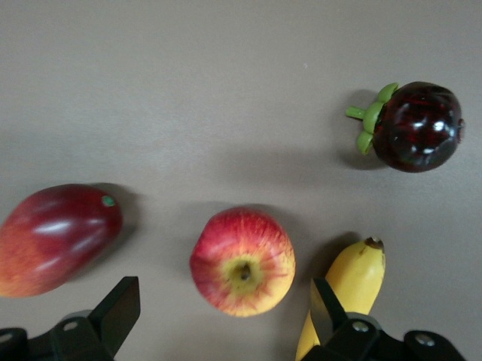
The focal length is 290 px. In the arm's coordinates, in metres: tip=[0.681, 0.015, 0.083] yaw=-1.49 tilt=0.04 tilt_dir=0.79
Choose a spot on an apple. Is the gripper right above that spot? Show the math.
Apple: pixel (242, 260)
Going straight down, the gripper lands at: (228, 277)
Offset right in the image ≈ 0.009 m
Offset up in the image ≈ 0.011 m
Image right, in the arm's axes = (cos(yaw), sin(yaw)) = (cos(-1.49), sin(-1.49)) = (0.081, -0.997)
Image up, in the arm's axes = (-sin(yaw), cos(yaw)) = (0.997, 0.081)
Move = offset right × image right + offset up × image up = 0.009 × (0.081, -0.997) + 0.011 × (0.997, 0.081) = (0.012, -0.008) m
Target = tip + move = (0.681, 0.015) + (0.012, -0.008) = (0.693, 0.007) m
Length of the move = √(0.012² + (-0.008)²) = 0.014 m
Lined up (within 0.02 m)? 0.014 < 0.02, so yes
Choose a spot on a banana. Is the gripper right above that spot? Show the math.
Banana: pixel (348, 289)
Going straight down, the gripper lands at: (228, 277)
Offset right in the image ≈ 0.086 m
Offset up in the image ≈ -0.020 m
Image right, in the arm's axes = (cos(yaw), sin(yaw)) = (cos(-1.49), sin(-1.49)) = (0.081, -0.997)
Image up, in the arm's axes = (-sin(yaw), cos(yaw)) = (0.997, 0.081)
Move = offset right × image right + offset up × image up = 0.086 × (0.081, -0.997) + (-0.020) × (0.997, 0.081) = (-0.013, -0.087) m
Target = tip + move = (0.681, 0.015) + (-0.013, -0.087) = (0.668, -0.072) m
Length of the move = √((-0.013)² + (-0.087)²) = 0.088 m
Lined up (within 0.02 m)? 0.088 ≥ 0.02, so no
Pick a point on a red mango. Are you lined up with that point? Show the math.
Red mango: pixel (56, 237)
Going straight down, the gripper lands at: (228, 277)
Offset right in the image ≈ -0.117 m
Offset up in the image ≈ 0.027 m
Image right, in the arm's axes = (cos(yaw), sin(yaw)) = (cos(-1.49), sin(-1.49)) = (0.081, -0.997)
Image up, in the arm's axes = (-sin(yaw), cos(yaw)) = (0.997, 0.081)
Move = offset right × image right + offset up × image up = -0.117 × (0.081, -0.997) + 0.027 × (0.997, 0.081) = (0.017, 0.119) m
Target = tip + move = (0.681, 0.015) + (0.017, 0.119) = (0.698, 0.134) m
Length of the move = √(0.017² + 0.119²) = 0.120 m
Lined up (within 0.02 m)? 0.120 ≥ 0.02, so no
